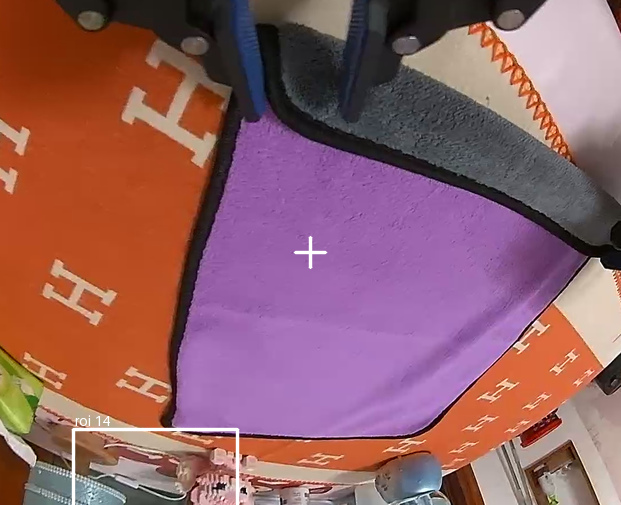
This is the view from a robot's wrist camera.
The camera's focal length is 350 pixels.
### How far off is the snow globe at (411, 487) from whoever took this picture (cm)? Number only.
41.1

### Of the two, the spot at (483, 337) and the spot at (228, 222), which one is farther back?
spot at (483, 337)

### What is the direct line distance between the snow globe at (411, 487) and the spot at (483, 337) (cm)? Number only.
30.9

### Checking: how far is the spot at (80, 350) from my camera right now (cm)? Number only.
23.0

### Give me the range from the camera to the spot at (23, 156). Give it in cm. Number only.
13.3

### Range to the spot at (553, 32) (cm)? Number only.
12.5

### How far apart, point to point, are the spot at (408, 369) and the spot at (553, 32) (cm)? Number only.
26.3

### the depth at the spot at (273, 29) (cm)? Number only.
11.3

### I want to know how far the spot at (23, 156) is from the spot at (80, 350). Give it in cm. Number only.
16.5

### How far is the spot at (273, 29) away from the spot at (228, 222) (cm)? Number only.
9.3

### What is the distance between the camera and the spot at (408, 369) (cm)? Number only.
27.3

